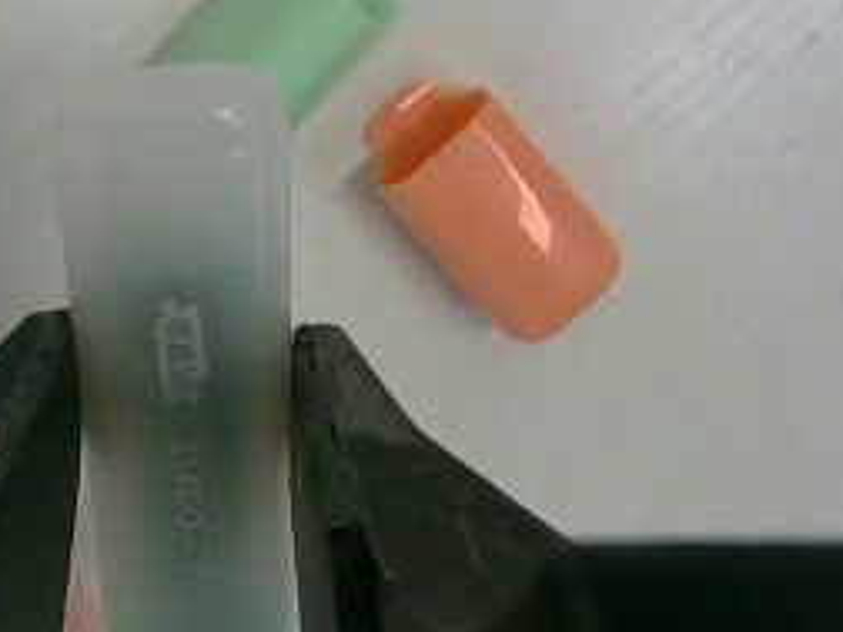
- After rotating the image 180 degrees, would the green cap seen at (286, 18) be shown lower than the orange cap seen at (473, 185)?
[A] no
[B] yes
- B
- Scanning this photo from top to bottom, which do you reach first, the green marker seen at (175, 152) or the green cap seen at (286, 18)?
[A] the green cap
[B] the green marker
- A
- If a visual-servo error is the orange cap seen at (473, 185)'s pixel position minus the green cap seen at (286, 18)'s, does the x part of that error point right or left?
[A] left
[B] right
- B
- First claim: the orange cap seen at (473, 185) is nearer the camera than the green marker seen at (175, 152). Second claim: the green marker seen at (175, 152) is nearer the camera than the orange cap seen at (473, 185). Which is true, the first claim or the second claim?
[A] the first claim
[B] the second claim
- B
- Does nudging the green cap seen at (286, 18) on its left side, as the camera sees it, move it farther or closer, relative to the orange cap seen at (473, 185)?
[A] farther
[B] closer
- B
